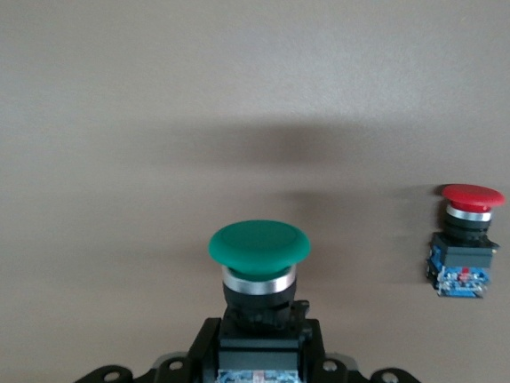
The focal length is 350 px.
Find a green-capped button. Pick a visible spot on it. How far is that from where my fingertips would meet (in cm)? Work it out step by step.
Where the fingertips would meet: pixel (263, 339), depth ≈ 16.4 cm
Green-capped button: pixel (259, 248), depth ≈ 12.9 cm
Forward = object depth - fingertip depth = 12.9 - 16.4 = -3.5 cm
Right of the fingertips ≈ 0.1 cm
Down from the fingertips ≈ -4.7 cm
Straight-line distance = √(forward² + right² + down²) = √((-3.5)² + 0.1² + (-4.7)²) = 5.9 cm
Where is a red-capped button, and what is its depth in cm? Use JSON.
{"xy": [466, 197], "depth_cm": 22.6}
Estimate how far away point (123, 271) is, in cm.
29.1
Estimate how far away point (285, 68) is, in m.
0.238
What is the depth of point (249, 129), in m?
0.251
